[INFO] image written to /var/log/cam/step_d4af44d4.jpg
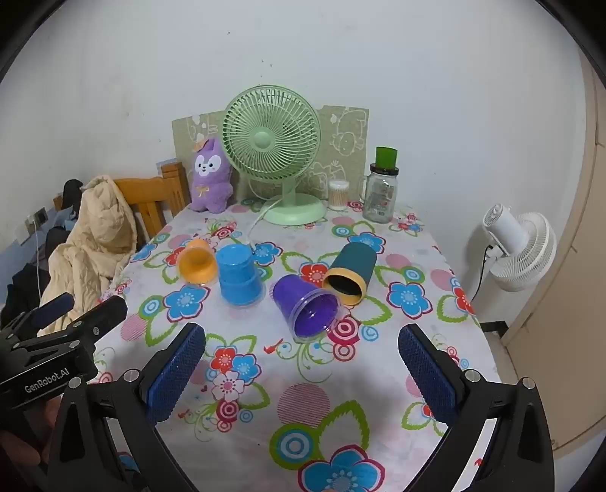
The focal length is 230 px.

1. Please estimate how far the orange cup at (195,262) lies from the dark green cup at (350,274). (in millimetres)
Roughly 279 mm in a straight line.
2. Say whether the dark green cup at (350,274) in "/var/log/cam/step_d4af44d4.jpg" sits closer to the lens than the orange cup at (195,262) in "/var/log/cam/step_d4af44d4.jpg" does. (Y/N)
Y.
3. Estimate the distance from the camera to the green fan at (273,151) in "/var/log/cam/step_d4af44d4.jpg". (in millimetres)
The camera is 418 mm from the green fan at (273,151) in "/var/log/cam/step_d4af44d4.jpg".
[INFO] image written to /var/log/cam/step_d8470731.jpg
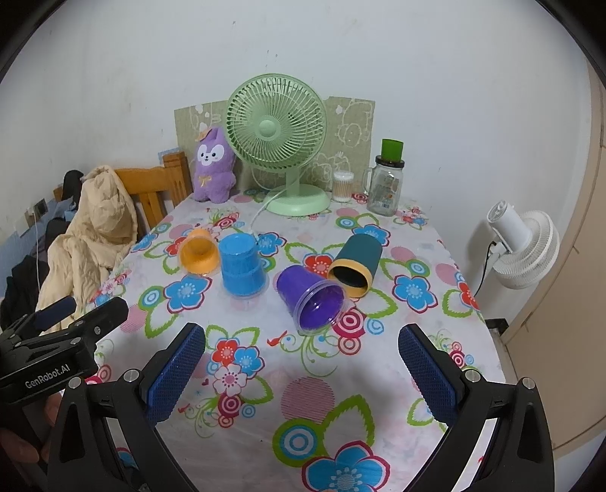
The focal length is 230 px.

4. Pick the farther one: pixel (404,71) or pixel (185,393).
Farther: pixel (404,71)
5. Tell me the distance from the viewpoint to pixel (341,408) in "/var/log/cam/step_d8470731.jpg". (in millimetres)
It's roughly 210 mm from the lens.
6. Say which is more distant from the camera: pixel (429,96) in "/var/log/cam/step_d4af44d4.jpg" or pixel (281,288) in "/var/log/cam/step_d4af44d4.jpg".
Pixel (429,96) in "/var/log/cam/step_d4af44d4.jpg" is deeper.
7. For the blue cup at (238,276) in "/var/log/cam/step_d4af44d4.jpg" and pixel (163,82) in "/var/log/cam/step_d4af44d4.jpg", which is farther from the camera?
Pixel (163,82) in "/var/log/cam/step_d4af44d4.jpg", it's more distant.
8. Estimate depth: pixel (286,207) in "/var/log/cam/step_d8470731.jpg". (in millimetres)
Close to 544 mm.
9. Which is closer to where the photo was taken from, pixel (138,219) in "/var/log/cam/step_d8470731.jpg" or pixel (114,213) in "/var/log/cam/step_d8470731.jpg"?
Pixel (114,213) in "/var/log/cam/step_d8470731.jpg" is in front.
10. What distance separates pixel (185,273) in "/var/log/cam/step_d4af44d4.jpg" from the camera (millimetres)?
It's roughly 373 mm from the lens.
